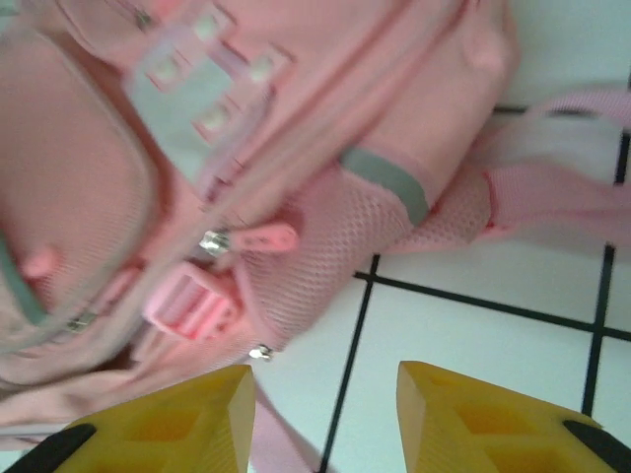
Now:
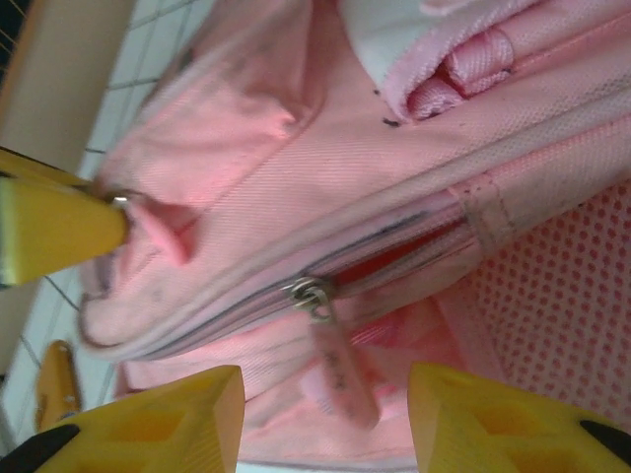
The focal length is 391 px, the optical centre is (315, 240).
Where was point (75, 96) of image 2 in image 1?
out of view
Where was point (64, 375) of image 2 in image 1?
out of view
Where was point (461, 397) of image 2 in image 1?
on the gripper
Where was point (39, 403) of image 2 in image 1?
out of view
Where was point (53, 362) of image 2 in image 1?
out of view
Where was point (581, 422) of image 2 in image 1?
on the gripper
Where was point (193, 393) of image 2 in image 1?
on the gripper
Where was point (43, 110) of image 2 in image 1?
out of view
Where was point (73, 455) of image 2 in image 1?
on the gripper
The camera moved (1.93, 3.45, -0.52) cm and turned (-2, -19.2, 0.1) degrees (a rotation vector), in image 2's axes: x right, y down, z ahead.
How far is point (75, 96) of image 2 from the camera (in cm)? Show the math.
Match in image 1: out of view, so can't triangulate
Estimated depth ≈ 62.9 cm
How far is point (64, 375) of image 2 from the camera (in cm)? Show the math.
Match in image 1: out of view, so can't triangulate
Estimated depth ≈ 42.2 cm
